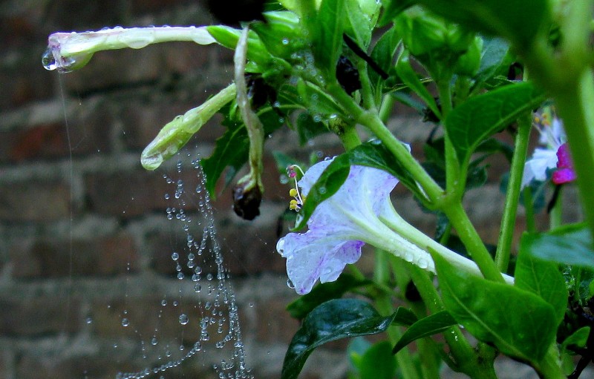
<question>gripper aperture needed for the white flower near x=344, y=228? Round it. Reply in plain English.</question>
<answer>From the image, the width of the white flower near x=344, y=228 is estimated at 0.03 meters.</answer>
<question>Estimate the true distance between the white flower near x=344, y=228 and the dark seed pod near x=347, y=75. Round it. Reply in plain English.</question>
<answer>The distance separating the white flower near x=344, y=228 and the dark seed pod near x=347, y=75 is roughly 0.04 meters.</answer>
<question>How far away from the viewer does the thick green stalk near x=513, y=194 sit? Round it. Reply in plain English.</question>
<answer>From the lens, the thick green stalk near x=513, y=194 is about 0.21 meters away.</answer>
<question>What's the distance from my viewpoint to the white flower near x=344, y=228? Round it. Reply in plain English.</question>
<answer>Measured from the camera, the white flower near x=344, y=228 is 0.21 meters away.</answer>
